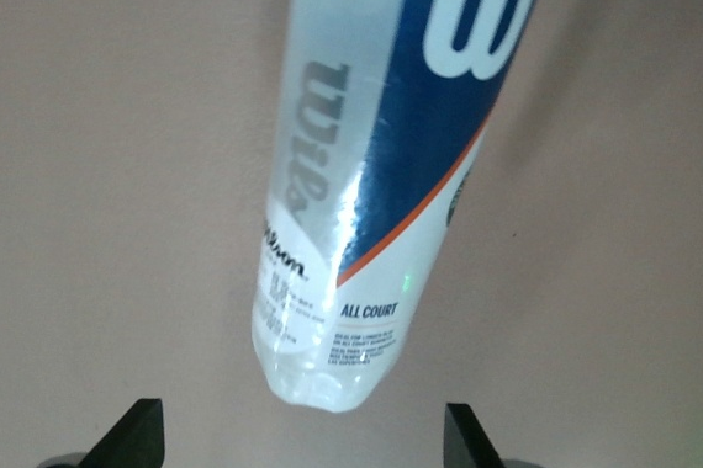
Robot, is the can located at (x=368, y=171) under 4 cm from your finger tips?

No

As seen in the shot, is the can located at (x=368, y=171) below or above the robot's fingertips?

Above

